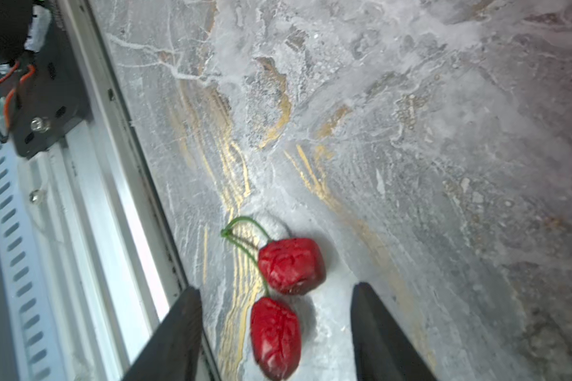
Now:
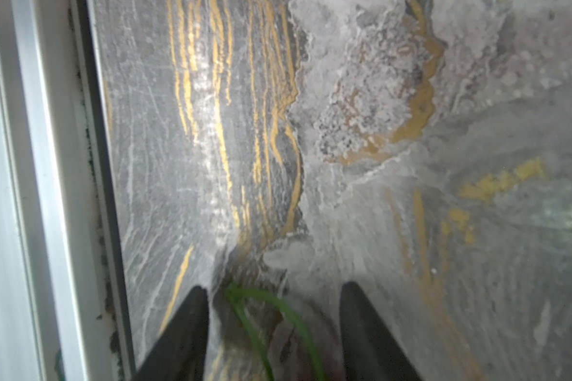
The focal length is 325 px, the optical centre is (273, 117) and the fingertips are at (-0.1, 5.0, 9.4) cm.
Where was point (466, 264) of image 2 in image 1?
[332, 169]
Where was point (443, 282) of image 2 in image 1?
[326, 184]
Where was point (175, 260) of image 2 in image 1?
[201, 234]
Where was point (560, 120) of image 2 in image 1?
[345, 83]
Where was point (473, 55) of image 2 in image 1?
[298, 73]
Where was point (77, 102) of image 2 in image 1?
[142, 185]
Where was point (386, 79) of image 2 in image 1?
[266, 101]
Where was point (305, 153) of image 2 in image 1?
[243, 150]
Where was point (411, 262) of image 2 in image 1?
[307, 180]
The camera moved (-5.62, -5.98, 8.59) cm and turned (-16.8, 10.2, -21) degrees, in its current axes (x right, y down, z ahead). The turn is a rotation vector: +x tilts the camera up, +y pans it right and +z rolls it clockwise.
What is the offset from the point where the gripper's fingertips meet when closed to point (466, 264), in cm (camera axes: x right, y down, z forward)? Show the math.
Match in image 1: (332, 169)
Lens distortion: small
With the camera's turn undone = (332, 169) rotated by (16.8, -10.2, 21) degrees = (269, 82)
Shift in x = 269 - 466 = -197 px
Pixels from centre = 269 - 273 = -4 px
Depth = (focal length * move right - pixels from centre * move ahead) / shift = (325 * (-5.62) - (-4) * 8.59) / (-197) = (-1826.5 - (-34.36)) / (-197) = -1792.14 / (-197) = 9.1 cm
Right of the camera: about 5.5 cm
Down from the camera: about 3.9 cm
Offset = (right, down, depth) - fingertips = (5.5, 3.9, 9.1) - (-0.1, 5.0, 9.4) = (5.6, -1.1, -0.3) cm
If I closed now, would that point be between the fingertips? no
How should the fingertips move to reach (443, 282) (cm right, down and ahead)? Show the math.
Match in image 1: (326, 184)
Lens distortion: small
With the camera's turn undone = (326, 184) rotated by (16.8, -10.2, 21) degrees = (259, 93)
Shift in y = 93 - 282 = -189 px
Pixels from centre = 93 - 117 = -24 px
Depth = (focal length * move down - pixels from centre * move ahead) / shift = (325 * (-5.98) - (-24) * 8.59) / (-189) = (-1943.5 - (-206.16)) / (-189) = -1737.34 / (-189) = 9.2 cm
Right of the camera: about 4.8 cm
Down from the camera: about 4.4 cm
Offset = (right, down, depth) - fingertips = (4.8, 4.4, 9.2) - (-0.1, 5.0, 9.4) = (4.9, -0.6, -0.2) cm
If I closed now, would that point be between the fingertips? maybe
